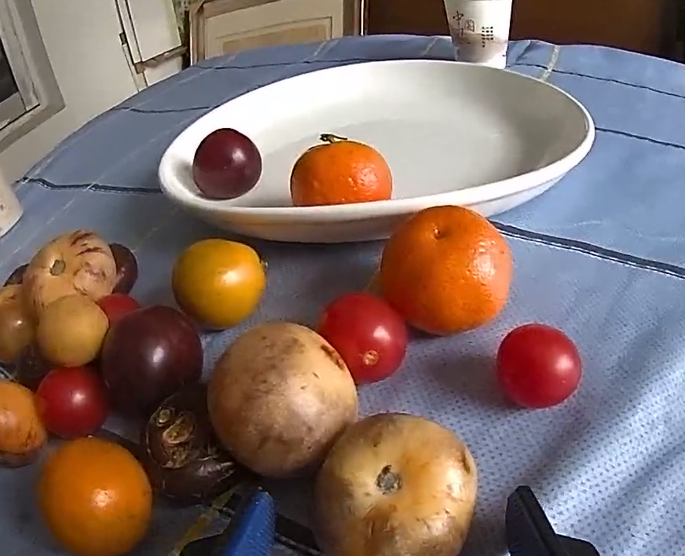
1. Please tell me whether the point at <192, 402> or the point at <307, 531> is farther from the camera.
point at <192, 402>
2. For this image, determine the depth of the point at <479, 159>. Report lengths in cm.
27.9
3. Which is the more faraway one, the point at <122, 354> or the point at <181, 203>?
point at <181, 203>
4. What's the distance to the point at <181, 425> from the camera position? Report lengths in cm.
14.1
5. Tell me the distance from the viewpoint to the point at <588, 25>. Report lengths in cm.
99.9
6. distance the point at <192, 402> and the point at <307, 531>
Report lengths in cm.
5.5
